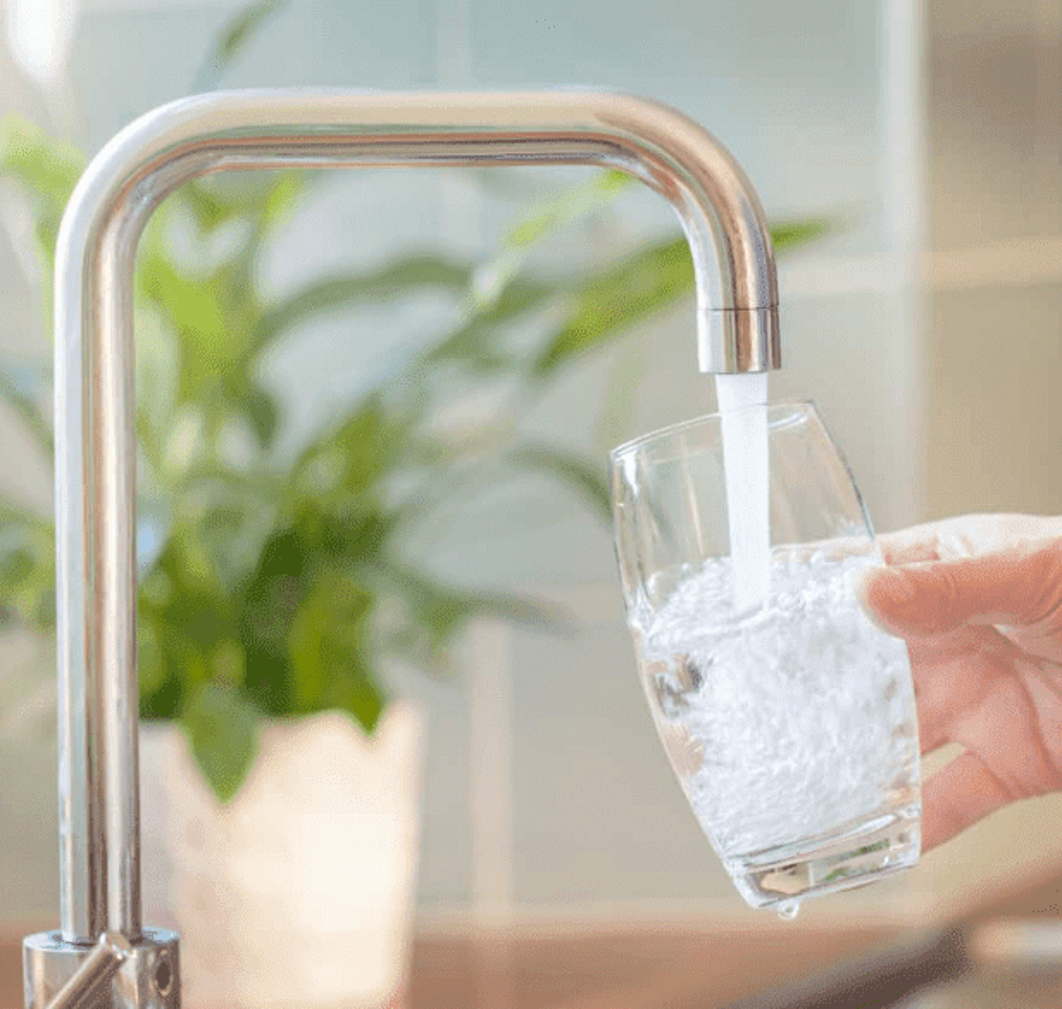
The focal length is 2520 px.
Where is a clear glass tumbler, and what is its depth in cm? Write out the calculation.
Position in the image: (768, 652)
Endpoints: (702, 418), (833, 890)
Apparent size = sqrt((833 - 702)^2 + (890 - 418)^2) = 490 px
Actual size: about 11.9 cm
Distance = focal length * actual size / apparent size = 2520 * 11.9 / 490 = 61.2 cm
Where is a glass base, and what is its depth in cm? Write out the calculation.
Position in the image: (830, 859)
Endpoints: (735, 885), (919, 833)
Apparent size = sqrt((919 - 735)^2 + (885 - 833)^2) = 191 px
Actual size: about 4.7 cm
Distance = focal length * actual size / apparent size = 2520 * 4.7 / 191 = 62.0 cm
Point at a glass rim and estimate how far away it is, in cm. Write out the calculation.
Position in the image: (707, 419)
Endpoints: (609, 452), (814, 401)
Apparent size = sqrt((814 - 609)^2 + (452 - 401)^2) = 211 px
Actual size: about 5.2 cm
Distance = focal length * actual size / apparent size = 2520 * 5.2 / 211 = 62.1 cm
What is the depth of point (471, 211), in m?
1.347
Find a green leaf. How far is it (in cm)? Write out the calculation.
Position in the image: (642, 292)
Endpoints: (535, 364), (824, 219)
Apparent size = sqrt((824 - 535)^2 + (364 - 219)^2) = 323 px
Actual size: about 13.4 cm
Distance = focal length * actual size / apparent size = 2520 * 13.4 / 323 = 104.5 cm
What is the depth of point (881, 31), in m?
1.305
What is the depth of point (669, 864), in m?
1.343
